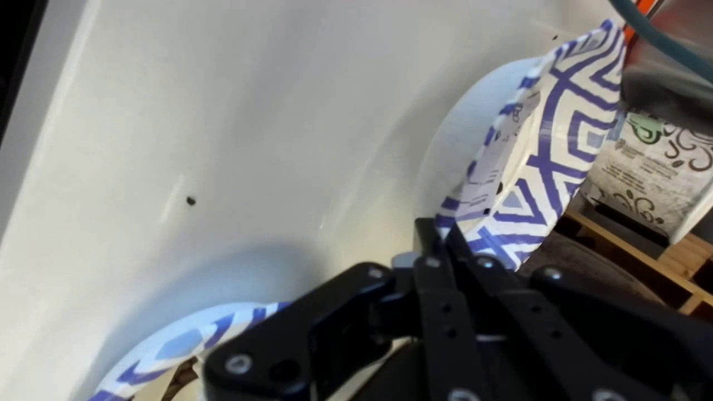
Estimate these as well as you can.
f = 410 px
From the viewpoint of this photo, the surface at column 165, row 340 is 0.156 m away.
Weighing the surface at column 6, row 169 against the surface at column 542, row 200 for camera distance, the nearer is the surface at column 6, row 169.
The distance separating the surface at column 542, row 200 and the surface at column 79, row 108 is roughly 0.219 m.
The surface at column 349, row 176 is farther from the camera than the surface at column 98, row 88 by 0.094 m.
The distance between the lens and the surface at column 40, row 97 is 0.113 m.
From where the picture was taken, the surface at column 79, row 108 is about 0.120 m away.
